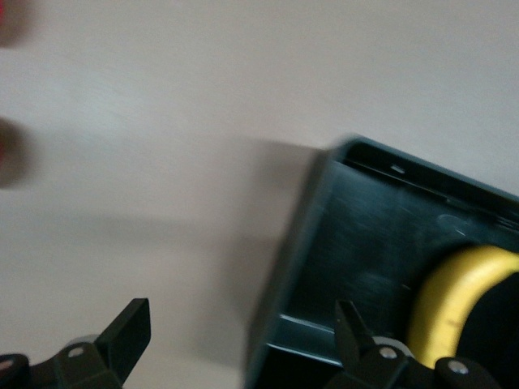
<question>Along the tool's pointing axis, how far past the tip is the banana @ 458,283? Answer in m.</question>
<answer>roughly 0.144 m</answer>
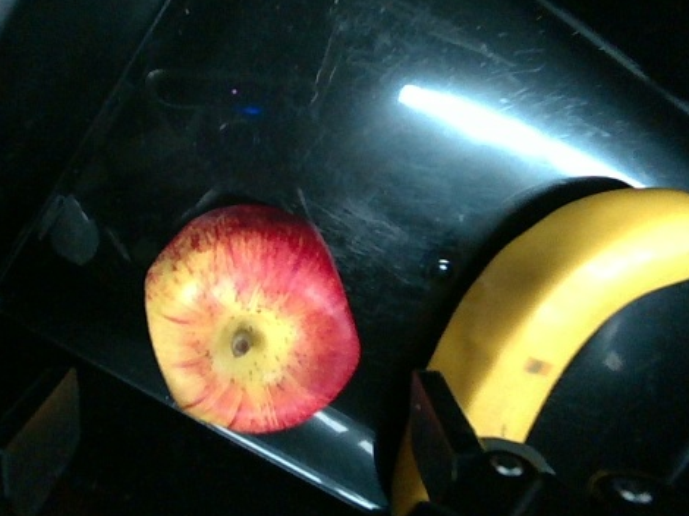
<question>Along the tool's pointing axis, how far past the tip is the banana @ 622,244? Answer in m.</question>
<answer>roughly 0.040 m</answer>
